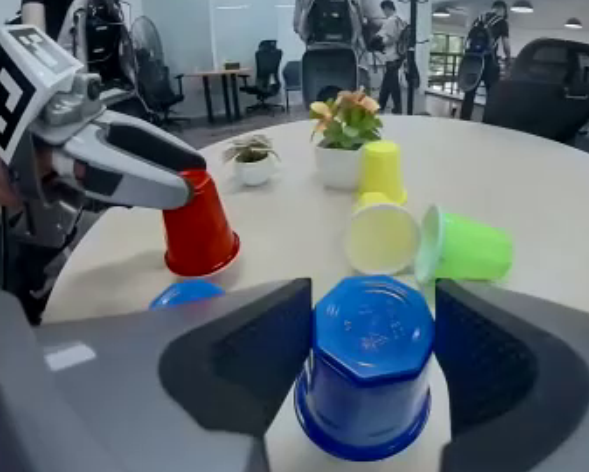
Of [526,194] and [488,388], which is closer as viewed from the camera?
[488,388]

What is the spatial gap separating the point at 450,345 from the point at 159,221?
0.377 meters

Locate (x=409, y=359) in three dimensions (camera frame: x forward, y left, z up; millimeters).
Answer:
(104, -44, -53)

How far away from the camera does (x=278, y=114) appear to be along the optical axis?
3.750m

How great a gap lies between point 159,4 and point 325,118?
4.574 m

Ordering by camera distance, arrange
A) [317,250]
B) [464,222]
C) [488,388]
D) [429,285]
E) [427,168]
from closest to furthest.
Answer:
[488,388], [464,222], [429,285], [317,250], [427,168]

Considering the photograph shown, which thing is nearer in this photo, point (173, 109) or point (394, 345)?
point (394, 345)

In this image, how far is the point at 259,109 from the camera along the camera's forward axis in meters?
3.936

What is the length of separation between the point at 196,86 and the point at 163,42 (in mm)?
863

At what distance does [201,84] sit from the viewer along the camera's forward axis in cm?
359.8

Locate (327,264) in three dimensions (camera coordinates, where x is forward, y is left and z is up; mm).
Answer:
(280, -33, -30)

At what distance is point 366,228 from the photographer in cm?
23.1

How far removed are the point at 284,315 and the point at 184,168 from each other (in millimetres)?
198

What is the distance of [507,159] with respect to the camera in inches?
15.77

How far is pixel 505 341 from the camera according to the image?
6.5 centimetres

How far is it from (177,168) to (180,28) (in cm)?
443.4

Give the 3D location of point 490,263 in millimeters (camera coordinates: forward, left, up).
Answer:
(192, -163, -34)

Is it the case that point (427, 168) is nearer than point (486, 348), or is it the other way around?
point (486, 348)

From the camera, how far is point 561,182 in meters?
0.306

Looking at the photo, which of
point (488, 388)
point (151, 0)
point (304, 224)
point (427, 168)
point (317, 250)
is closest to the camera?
point (488, 388)

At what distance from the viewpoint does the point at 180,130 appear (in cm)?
349.6

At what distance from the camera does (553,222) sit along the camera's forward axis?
0.246 meters

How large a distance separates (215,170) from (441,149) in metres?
0.462
